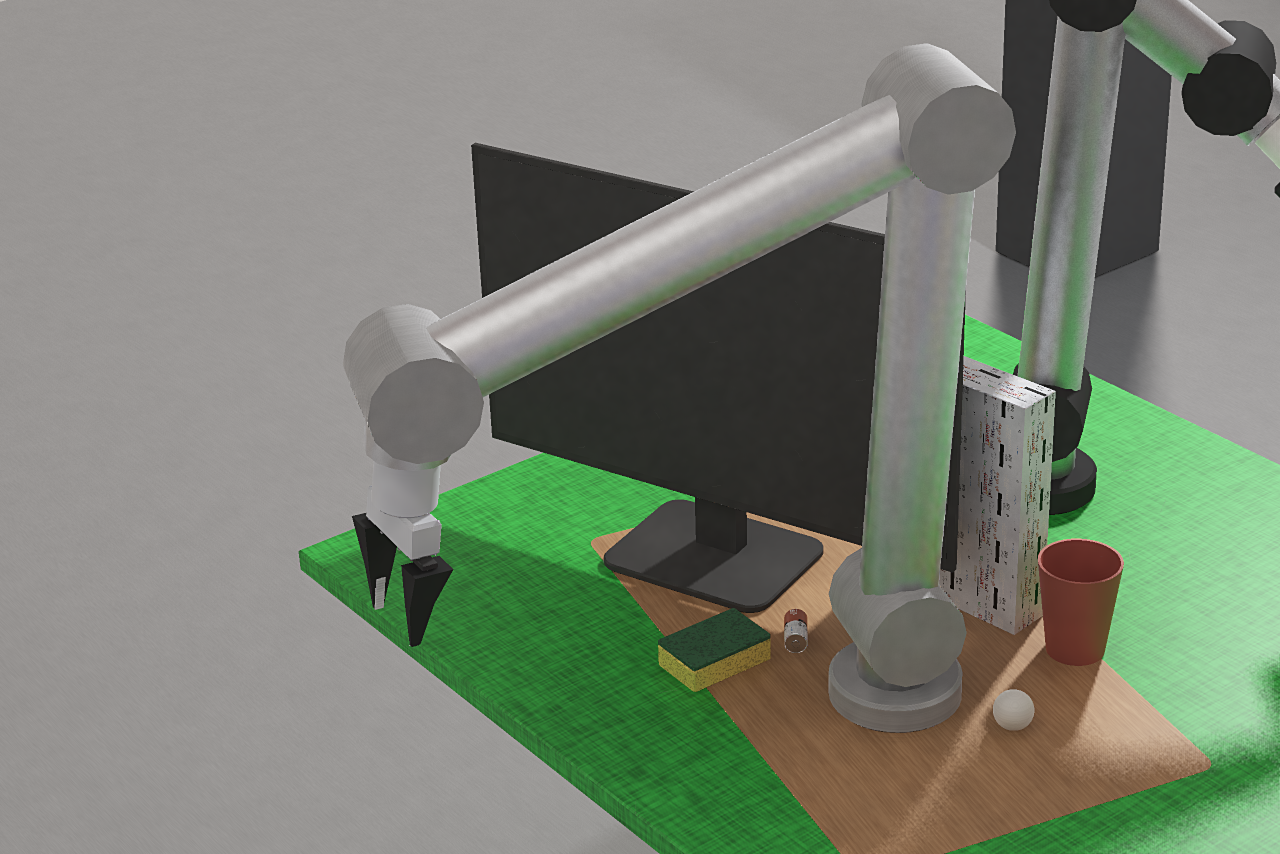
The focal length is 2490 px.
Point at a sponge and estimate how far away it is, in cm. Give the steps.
Position in the image: (714, 649)
Edges: (666, 670), (762, 629)
Apparent size = √((762 - 666)² + (670 - 629)²) = 104 px
Real size ≈ 11.5 cm
Distance = focal length × real size / apparent size = 2490 × 11.5 / 104 = 275.3 cm
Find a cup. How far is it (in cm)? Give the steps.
Position in the image: (1078, 598)
Edges: (1081, 539), (1081, 665)
Apparent size = 665 - 539 = 126 px
Real size ≈ 13.6 cm
Distance = focal length × real size / apparent size = 2490 × 13.6 / 126 = 268.8 cm
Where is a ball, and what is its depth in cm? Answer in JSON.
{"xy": [1013, 710], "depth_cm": 256.9}
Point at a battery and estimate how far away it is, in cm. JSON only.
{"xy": [795, 631], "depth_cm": 272.3}
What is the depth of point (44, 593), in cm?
410.6
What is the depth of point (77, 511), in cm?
433.4
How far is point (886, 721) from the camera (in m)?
2.588
